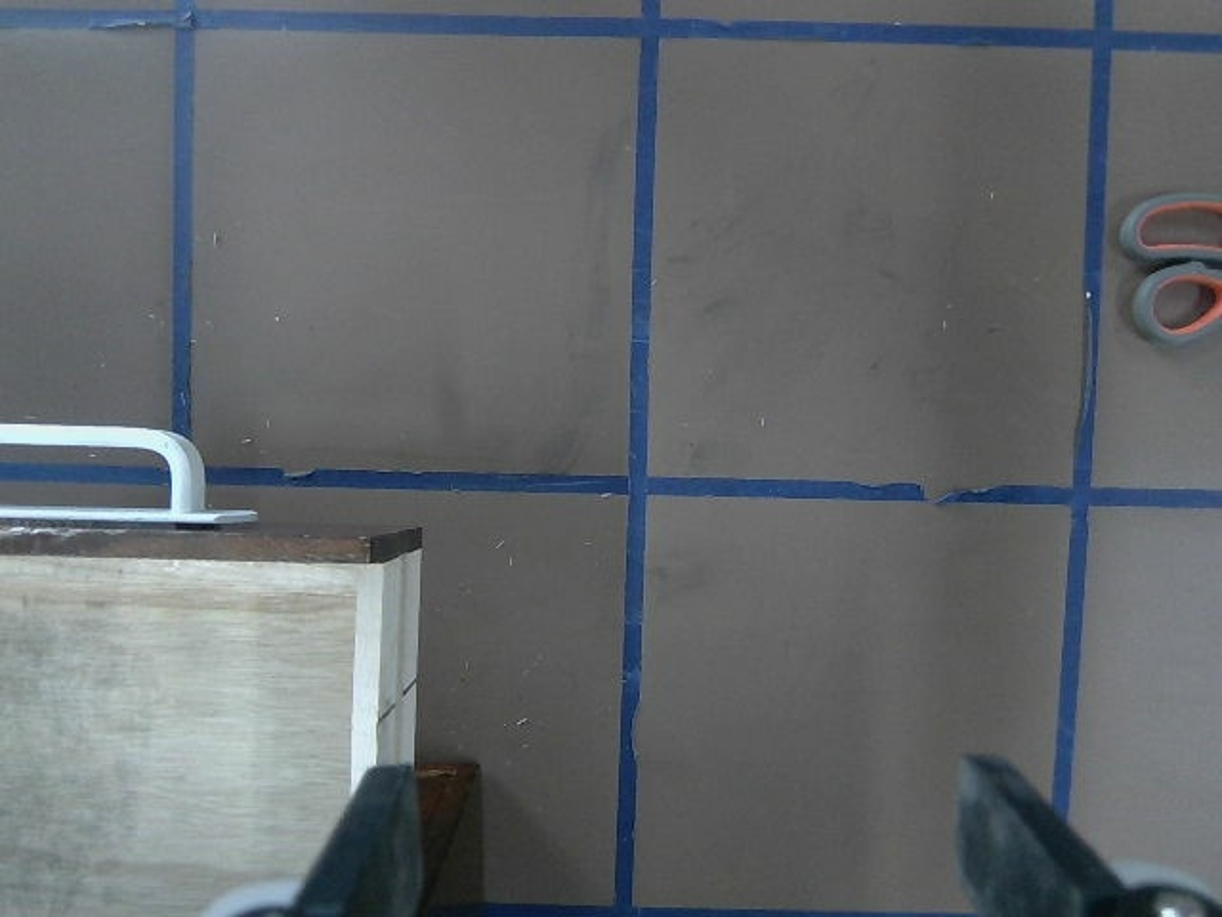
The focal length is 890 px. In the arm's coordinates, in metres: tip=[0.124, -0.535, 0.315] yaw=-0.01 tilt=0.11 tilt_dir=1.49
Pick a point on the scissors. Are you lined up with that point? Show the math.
Scissors: at (1194, 258)
Going straight down, the gripper lands at: (639, 570)
Offset right in the picture ~ 0.292 m
Offset up in the picture ~ 0.159 m
Picture right, in the arm's axes = (cos(yaw), sin(yaw)) = (cos(-0.01), sin(-0.01)) = (1.000, -0.010)
Picture up, in the arm's axes = (-sin(yaw), cos(yaw)) = (0.010, 1.000)
Move = offset right * picture right + offset up * picture up = 0.292 * (1.000, -0.010) + 0.159 * (0.010, 1.000) = (0.294, 0.156) m
New position = tip + move = (0.124, -0.535) + (0.294, 0.156) = (0.418, -0.379) m
Length of the move = sqrt(0.294**2 + 0.156**2) = 0.333 m
Lined up (within 0.02 m)? 0.333 >= 0.02, so no
